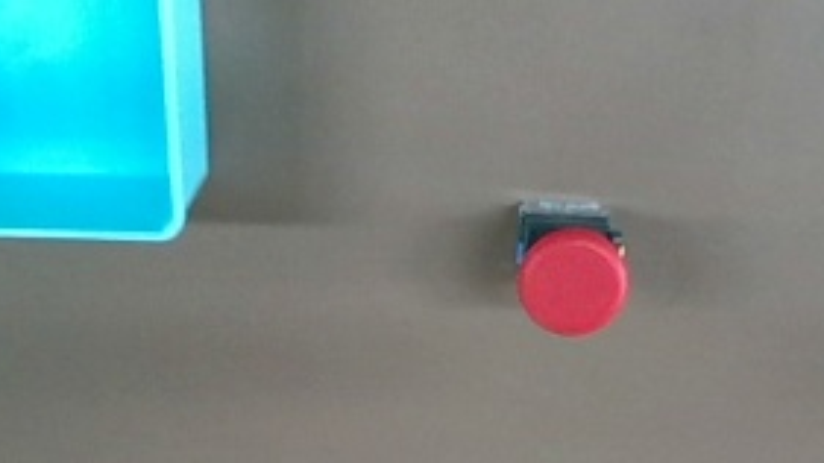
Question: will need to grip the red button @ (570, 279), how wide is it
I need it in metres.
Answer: Close to 0.039 metres.

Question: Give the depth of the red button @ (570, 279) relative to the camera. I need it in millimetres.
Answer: Maybe 413 millimetres.

